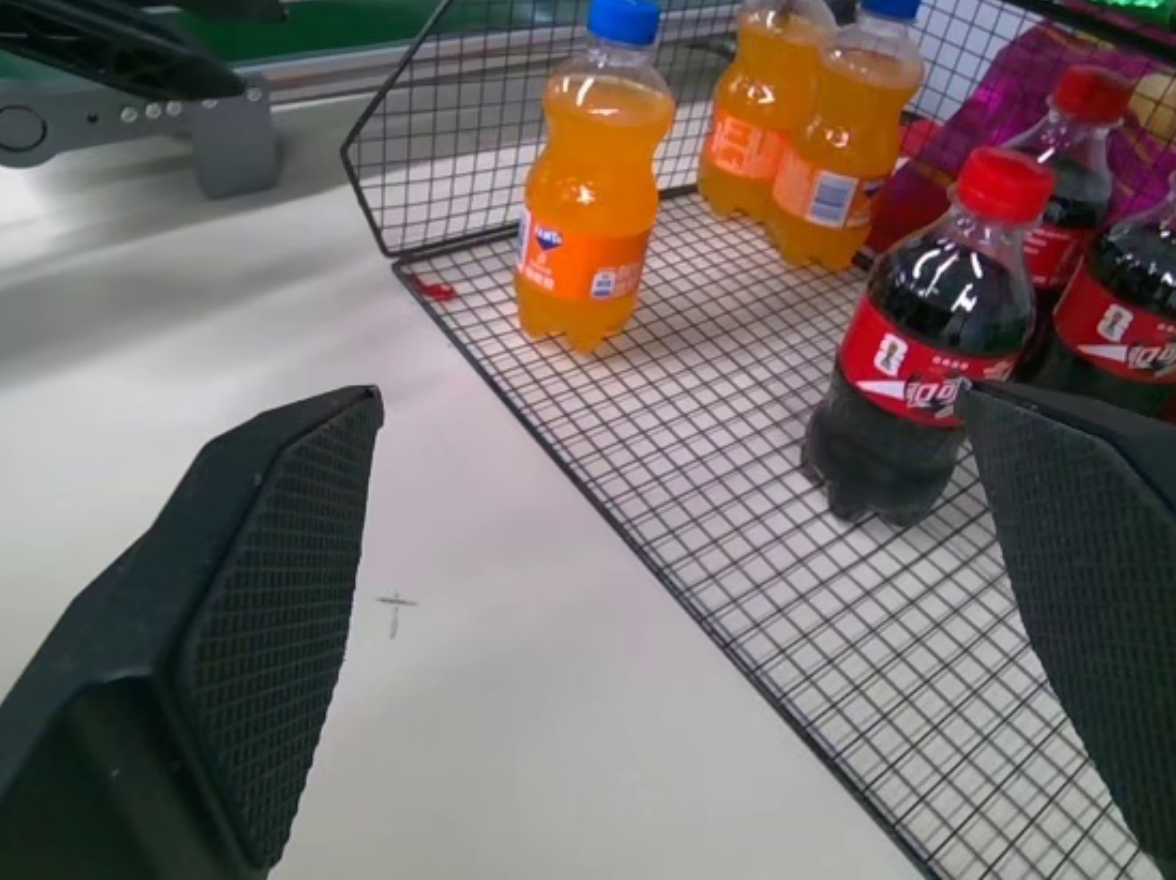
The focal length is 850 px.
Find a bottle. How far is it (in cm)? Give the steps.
Position in the image: (592, 200)
Edge pixels: (538, 159), (653, 181)
Size in pixels = √((653 − 538)² + (181 − 159)²) = 117 px
Real size ≈ 5.2 cm
Depth = focal length × real size ÷ size in pixels = 850 × 5.2 ÷ 117 = 37.8 cm
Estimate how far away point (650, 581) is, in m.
0.318
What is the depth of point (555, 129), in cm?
36.1
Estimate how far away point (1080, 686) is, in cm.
7.8
